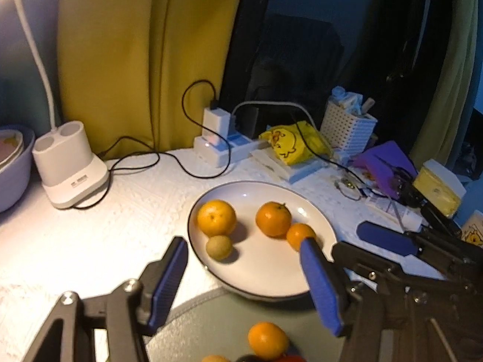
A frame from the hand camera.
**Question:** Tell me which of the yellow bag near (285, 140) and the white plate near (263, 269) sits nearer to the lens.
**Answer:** The white plate.

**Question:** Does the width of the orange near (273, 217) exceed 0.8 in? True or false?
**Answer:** True.

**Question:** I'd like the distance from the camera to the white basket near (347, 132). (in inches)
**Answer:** 17.6 in.

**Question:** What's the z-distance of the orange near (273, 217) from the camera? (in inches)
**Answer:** 10.3 in.

